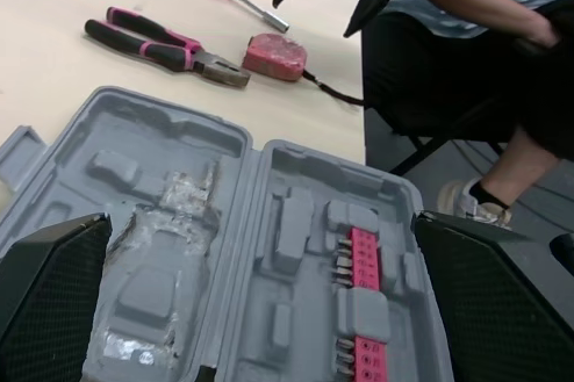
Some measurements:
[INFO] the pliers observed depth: 41.1 centimetres
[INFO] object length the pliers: 15.1 centimetres
